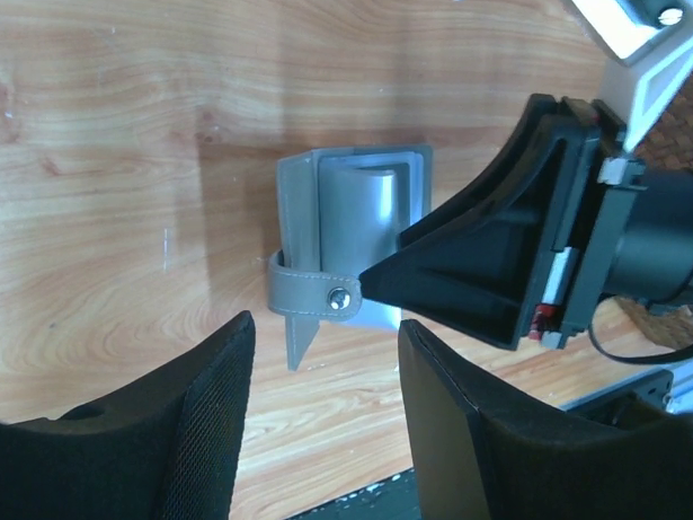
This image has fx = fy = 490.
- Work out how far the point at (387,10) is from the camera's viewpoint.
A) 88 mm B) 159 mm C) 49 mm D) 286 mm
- D
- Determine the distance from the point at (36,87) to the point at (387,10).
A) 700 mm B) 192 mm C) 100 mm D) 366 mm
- B
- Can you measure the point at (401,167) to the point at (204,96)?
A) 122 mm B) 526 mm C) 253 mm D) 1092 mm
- A
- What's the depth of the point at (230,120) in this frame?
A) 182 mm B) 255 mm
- B
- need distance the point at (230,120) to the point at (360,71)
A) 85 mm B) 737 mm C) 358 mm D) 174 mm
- A
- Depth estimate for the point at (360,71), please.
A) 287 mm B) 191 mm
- A
